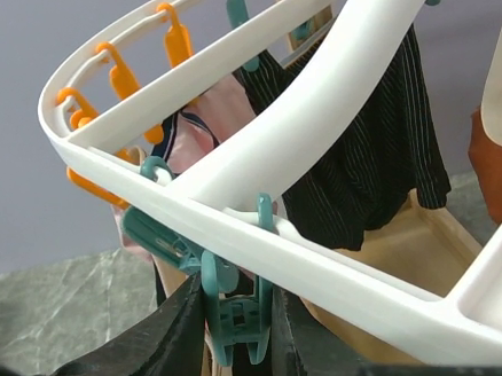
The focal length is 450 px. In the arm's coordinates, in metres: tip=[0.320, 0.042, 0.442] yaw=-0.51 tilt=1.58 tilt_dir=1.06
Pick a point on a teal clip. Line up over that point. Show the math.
Teal clip: pixel (238, 7)
Where the gripper would land: (238, 287)
Offset right in the picture ≈ -0.013 m
Offset up in the picture ≈ 0.255 m
Picture right, in the arm's axes = (cos(yaw), sin(yaw)) = (cos(-0.51), sin(-0.51)) = (0.873, -0.488)
Picture up, in the arm's axes = (-sin(yaw), cos(yaw)) = (0.488, 0.873)
Move = offset right × picture right + offset up × picture up = -0.013 × (0.873, -0.488) + 0.255 × (0.488, 0.873) = (0.113, 0.229) m
Goal = tip + move = (0.320, 0.042) + (0.113, 0.229) = (0.433, 0.271) m
Length of the move = √(0.113² + 0.229²) = 0.255 m
Lined up to begin with (within 0.02 m)? 0.255 ≥ 0.02, so no
